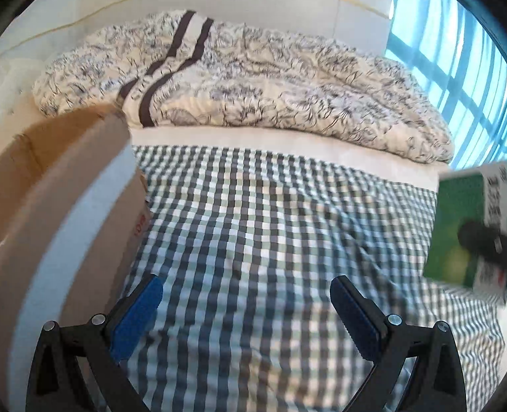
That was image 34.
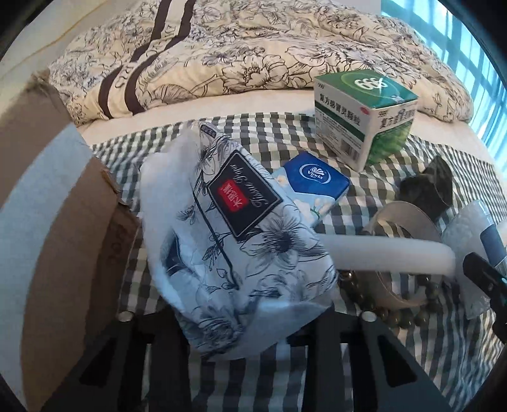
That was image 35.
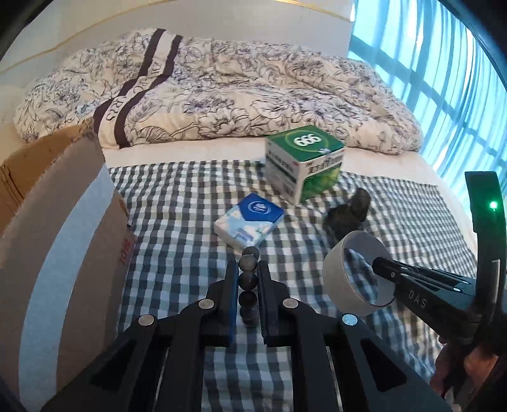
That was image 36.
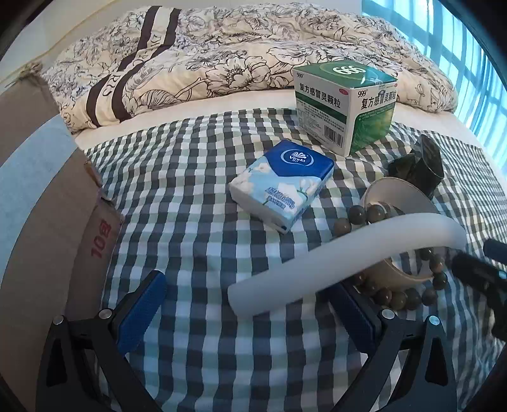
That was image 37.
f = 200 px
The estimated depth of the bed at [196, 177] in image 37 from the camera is 16.6 cm.
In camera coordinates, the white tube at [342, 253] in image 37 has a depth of 8.7 cm.
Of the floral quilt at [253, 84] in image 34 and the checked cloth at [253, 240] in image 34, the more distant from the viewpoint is the floral quilt.
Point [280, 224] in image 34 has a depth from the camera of 24.7 cm.
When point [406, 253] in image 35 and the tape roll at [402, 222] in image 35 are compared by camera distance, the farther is the tape roll at [402, 222] in image 35.
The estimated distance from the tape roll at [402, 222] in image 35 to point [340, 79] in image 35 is 13.9 cm.
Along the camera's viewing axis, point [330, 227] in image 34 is 25.0 cm out.
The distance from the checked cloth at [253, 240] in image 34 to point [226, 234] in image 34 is 3.1 cm.
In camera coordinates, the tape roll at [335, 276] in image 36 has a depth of 15.0 cm.
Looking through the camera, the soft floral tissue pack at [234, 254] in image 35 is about 7.6 cm away.
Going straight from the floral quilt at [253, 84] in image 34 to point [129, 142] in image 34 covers 37.2 cm.
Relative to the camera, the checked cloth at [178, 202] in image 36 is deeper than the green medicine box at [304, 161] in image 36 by 4.4 cm.
